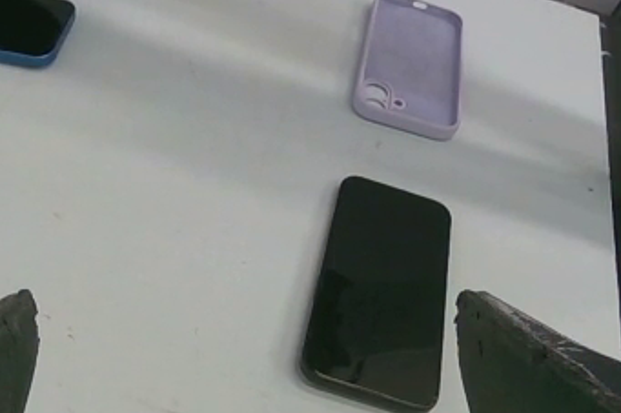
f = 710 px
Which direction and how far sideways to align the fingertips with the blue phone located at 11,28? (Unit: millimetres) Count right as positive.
-159
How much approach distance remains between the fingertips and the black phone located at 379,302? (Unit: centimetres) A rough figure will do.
13
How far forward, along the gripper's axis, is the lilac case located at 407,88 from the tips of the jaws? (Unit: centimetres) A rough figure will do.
32
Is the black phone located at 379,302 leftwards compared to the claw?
no
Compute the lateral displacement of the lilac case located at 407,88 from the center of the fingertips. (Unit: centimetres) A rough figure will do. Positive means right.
+11
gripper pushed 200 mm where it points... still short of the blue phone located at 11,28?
yes
